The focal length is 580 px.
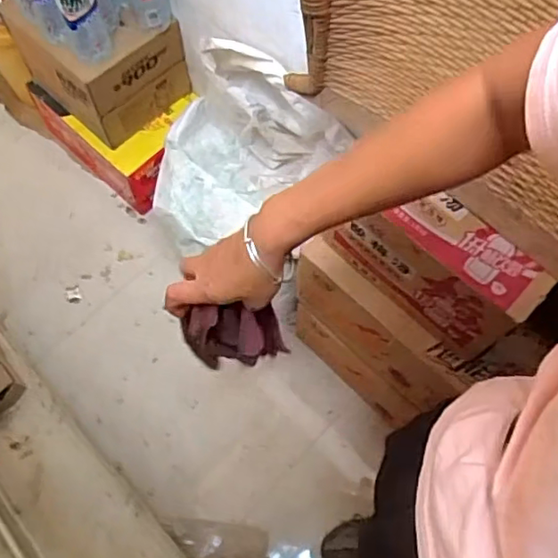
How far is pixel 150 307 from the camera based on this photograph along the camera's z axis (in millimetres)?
1489

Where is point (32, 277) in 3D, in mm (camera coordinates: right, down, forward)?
(-647, -4, 1504)

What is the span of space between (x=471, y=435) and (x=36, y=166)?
1890mm

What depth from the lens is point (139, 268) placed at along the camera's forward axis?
154.5cm

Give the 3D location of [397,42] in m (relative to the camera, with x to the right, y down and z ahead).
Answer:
(0.152, -0.303, 0.733)

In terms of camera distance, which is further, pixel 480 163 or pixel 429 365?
pixel 429 365

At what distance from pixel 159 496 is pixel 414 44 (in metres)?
1.081

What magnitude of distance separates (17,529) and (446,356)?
2.167 feet

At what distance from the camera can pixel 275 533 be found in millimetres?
1308

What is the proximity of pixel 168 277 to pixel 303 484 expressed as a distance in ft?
1.978

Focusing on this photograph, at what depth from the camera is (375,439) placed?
136.7cm

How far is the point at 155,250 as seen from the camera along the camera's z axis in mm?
1558

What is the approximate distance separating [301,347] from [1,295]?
0.776m

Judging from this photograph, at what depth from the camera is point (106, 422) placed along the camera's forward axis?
141.7cm

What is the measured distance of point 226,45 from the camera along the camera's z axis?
1.110 metres

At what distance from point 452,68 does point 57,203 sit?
1.197 m

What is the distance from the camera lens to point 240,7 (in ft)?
3.482

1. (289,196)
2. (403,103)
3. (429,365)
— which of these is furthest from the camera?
(429,365)

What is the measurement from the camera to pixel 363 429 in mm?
1380

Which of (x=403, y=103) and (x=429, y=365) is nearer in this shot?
(x=403, y=103)

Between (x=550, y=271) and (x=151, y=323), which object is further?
(x=151, y=323)

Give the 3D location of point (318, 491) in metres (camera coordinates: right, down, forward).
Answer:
(0.086, 0.468, 1.355)

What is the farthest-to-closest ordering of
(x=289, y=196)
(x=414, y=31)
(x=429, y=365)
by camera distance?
(x=429, y=365), (x=414, y=31), (x=289, y=196)
